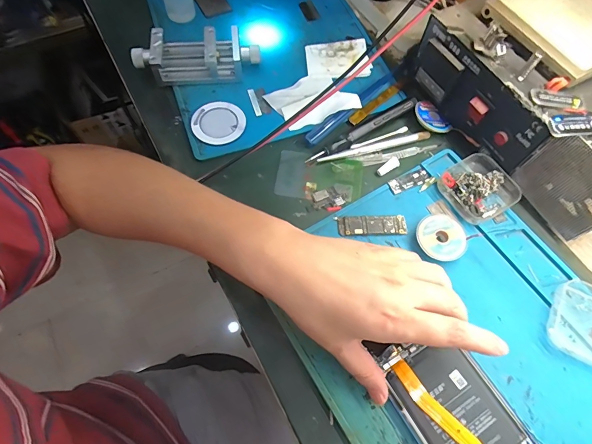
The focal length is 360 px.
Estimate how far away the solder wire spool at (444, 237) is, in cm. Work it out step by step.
Edges: (416, 237), (466, 237)
Actual size ≈ 4.6 cm
Apparent size = 466 - 416 = 50 px
Depth = focal length * actual size / apparent size = 360 * 4.6 / 50 = 33.1 cm
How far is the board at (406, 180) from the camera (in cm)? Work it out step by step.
Edges: (390, 190), (427, 172)
Actual size ≈ 4.1 cm
Apparent size = sqrt((427 - 390)^2 + (190 - 172)^2) = 41 px
Depth = focal length * actual size / apparent size = 360 * 4.1 / 41 = 36.0 cm
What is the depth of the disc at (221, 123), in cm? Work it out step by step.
Edges: (190, 123), (246, 123)
Actual size ≈ 6.1 cm
Apparent size = 246 - 190 = 56 px
Depth = focal length * actual size / apparent size = 360 * 6.1 / 56 = 39.2 cm
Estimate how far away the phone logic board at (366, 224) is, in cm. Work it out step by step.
Edges: (337, 226), (406, 225)
Actual size ≈ 6.5 cm
Apparent size = sqrt((406 - 337)^2 + (226 - 225)^2) = 69 px
Depth = focal length * actual size / apparent size = 360 * 6.5 / 69 = 33.9 cm
